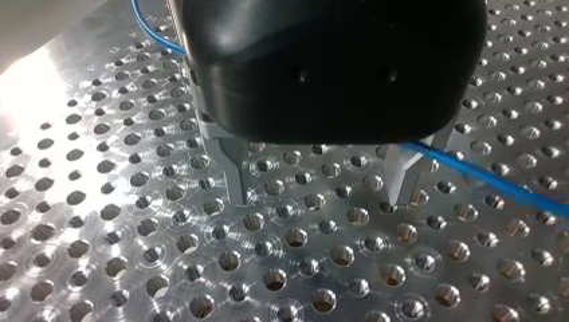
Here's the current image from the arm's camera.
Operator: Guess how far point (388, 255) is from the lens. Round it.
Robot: 16 cm
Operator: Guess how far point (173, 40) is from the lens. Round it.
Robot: 26 cm
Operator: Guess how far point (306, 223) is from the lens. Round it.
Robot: 17 cm
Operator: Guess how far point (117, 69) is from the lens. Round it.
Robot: 25 cm
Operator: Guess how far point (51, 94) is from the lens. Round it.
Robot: 24 cm
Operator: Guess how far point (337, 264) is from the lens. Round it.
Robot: 16 cm
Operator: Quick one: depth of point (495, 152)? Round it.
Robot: 19 cm
